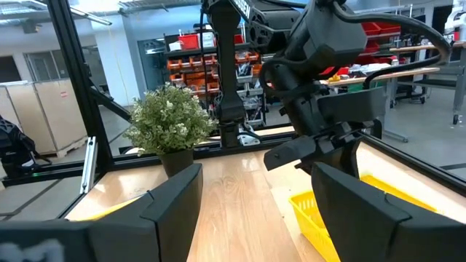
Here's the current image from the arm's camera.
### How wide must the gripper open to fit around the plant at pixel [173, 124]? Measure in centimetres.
17.0 cm

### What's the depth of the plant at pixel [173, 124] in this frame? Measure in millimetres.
490 mm

